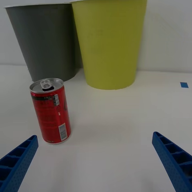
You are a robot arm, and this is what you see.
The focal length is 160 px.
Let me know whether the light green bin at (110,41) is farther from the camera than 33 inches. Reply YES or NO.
NO
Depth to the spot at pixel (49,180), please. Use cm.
21.3 centimetres
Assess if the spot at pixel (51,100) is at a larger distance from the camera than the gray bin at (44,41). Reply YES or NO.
NO
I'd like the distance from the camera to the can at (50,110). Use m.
0.236 metres
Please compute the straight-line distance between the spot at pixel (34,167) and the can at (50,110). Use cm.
8.8 centimetres
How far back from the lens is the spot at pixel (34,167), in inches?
9.2 inches
